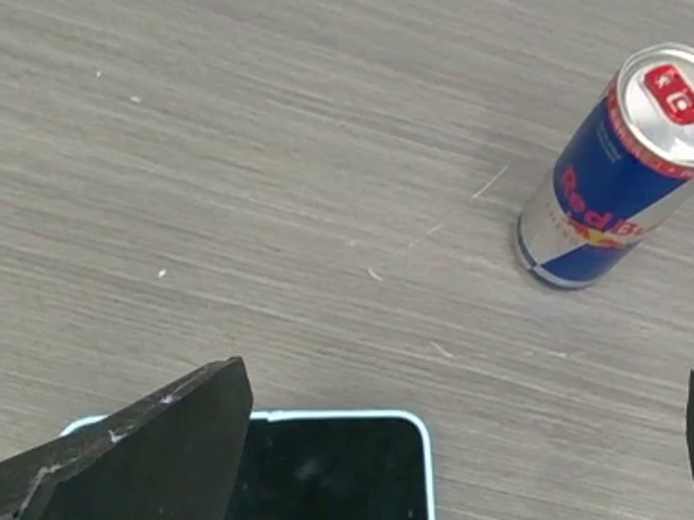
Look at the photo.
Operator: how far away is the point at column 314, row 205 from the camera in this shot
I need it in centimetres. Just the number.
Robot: 39.5
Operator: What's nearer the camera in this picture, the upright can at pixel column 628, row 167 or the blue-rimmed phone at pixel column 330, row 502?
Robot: upright can
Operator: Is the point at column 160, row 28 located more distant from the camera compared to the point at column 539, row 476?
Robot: yes
